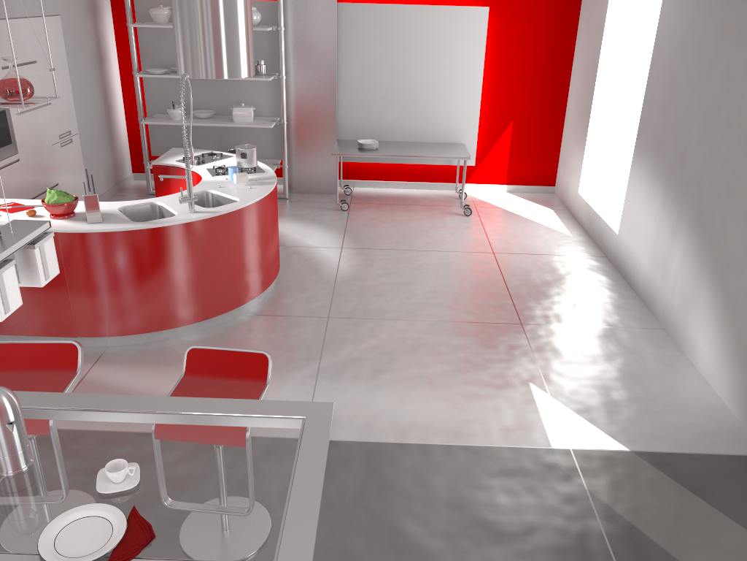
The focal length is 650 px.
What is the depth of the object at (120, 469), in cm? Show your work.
Edges: (104, 468), (135, 468)
Real span ≈ 8.9 cm
Span in the image = 135 − 104 = 31 px
Depth = focal length × real span ÷ span in the image = 650 × 8.9 ÷ 31 = 186.6 cm
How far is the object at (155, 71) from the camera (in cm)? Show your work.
Edges: (144, 71), (170, 71)
Real span ≈ 28.8 cm
Span in the image = 170 − 144 = 26 px
Depth = focal length × real span ÷ span in the image = 650 × 28.8 ÷ 26 = 720.0 cm
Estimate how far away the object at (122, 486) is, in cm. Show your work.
Edges: (96, 483), (140, 474)
Real span ≈ 13.1 cm
Span in the image = √((140 − 96)² + (483 − 474)²) = 45 px
Depth = focal length × real span ÷ span in the image = 650 × 13.1 ÷ 45 = 189.2 cm
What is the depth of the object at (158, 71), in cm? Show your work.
Edges: (144, 71), (169, 71)
Real span ≈ 27.9 cm
Span in the image = 169 − 144 = 25 px
Depth = focal length × real span ÷ span in the image = 650 × 27.9 ÷ 25 = 725.4 cm
